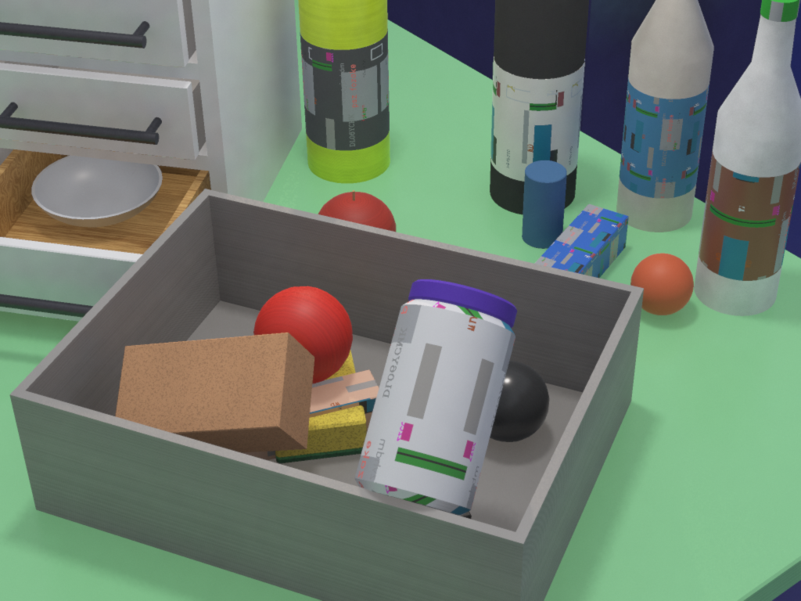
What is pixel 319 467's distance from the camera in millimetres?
1185

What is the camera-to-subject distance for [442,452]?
984mm

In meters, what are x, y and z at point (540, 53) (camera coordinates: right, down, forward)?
(0.131, -0.230, 1.366)

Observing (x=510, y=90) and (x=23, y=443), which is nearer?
(x=23, y=443)

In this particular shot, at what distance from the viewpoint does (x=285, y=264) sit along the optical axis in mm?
1305

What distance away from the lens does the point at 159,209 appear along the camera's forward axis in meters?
1.459

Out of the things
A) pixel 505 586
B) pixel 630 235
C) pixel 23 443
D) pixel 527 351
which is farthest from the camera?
pixel 630 235

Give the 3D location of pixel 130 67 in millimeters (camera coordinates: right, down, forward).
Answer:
(-244, -210, 1321)

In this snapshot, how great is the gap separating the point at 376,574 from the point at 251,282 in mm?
385

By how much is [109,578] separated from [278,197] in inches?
20.69

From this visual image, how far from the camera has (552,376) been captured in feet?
4.128

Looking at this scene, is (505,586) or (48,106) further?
(48,106)

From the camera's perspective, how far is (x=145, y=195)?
4.793 feet

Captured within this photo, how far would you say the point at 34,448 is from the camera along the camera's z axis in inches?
43.67

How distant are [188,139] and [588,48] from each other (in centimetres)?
100.9

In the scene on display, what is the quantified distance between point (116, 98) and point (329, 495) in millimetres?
499

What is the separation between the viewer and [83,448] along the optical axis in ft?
3.559

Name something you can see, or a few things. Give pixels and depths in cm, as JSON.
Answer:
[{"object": "ball", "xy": [663, 283], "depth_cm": 130.6}, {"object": "bottle", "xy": [752, 175], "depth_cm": 125.2}]
